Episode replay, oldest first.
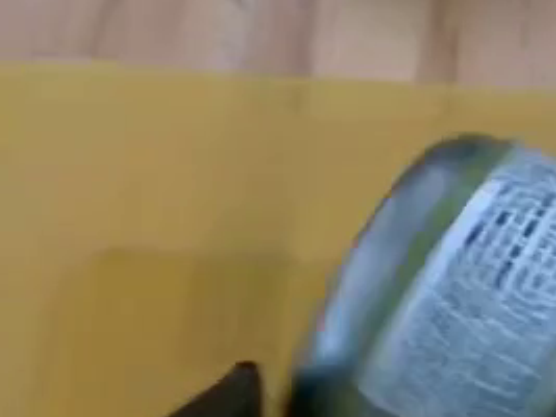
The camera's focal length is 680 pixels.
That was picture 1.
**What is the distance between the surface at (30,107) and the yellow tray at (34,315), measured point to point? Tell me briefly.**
Straight line: 71 mm.

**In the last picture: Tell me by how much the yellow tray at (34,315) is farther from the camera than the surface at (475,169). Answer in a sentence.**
The yellow tray at (34,315) sits 83 mm further back.

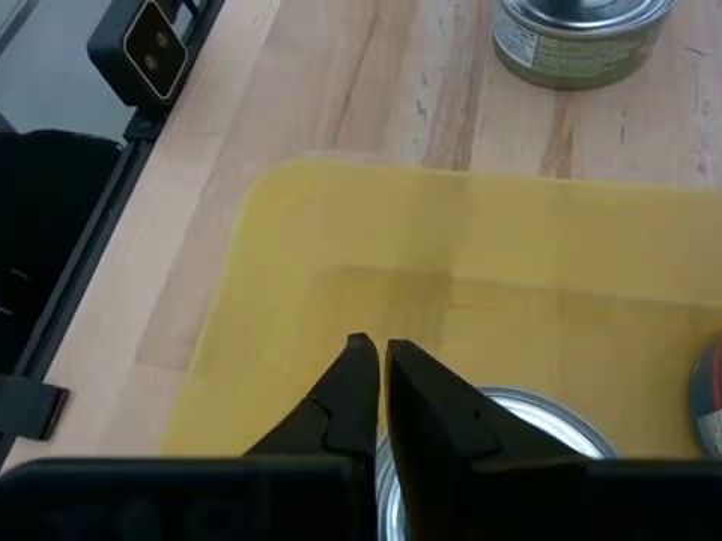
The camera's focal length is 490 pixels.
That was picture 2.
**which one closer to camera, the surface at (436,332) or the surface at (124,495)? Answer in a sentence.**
The surface at (124,495) is nearer the lens.

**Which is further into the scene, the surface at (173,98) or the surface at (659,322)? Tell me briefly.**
Farther: the surface at (173,98)

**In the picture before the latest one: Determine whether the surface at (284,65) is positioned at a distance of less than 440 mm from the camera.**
yes

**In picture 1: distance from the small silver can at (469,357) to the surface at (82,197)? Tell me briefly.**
Looks like 144 mm.

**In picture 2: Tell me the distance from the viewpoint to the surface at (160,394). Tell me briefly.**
Somewhere near 216 mm.

